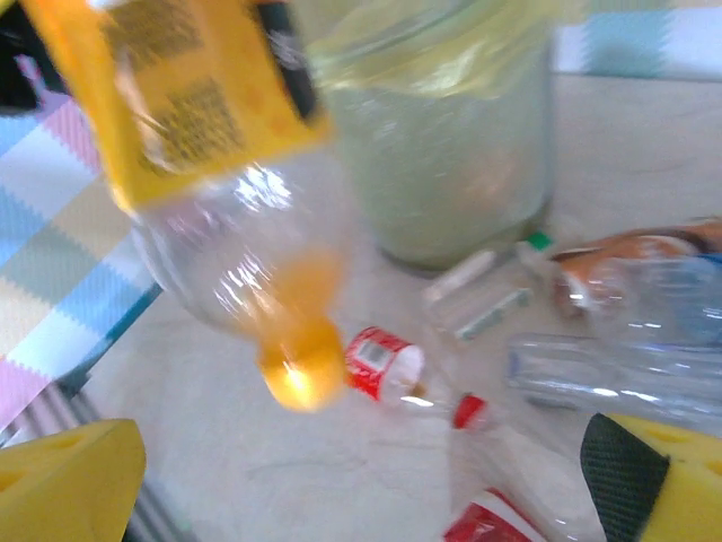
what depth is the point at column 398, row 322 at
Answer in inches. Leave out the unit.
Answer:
18.6
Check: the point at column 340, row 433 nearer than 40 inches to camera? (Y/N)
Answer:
Y.
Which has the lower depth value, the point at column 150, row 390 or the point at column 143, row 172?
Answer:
point at column 143, row 172
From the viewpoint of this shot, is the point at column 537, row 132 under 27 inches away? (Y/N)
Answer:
Y.
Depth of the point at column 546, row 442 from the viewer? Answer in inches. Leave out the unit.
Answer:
13.8
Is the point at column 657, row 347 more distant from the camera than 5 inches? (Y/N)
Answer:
Y.
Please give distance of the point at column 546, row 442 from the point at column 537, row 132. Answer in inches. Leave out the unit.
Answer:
10.1
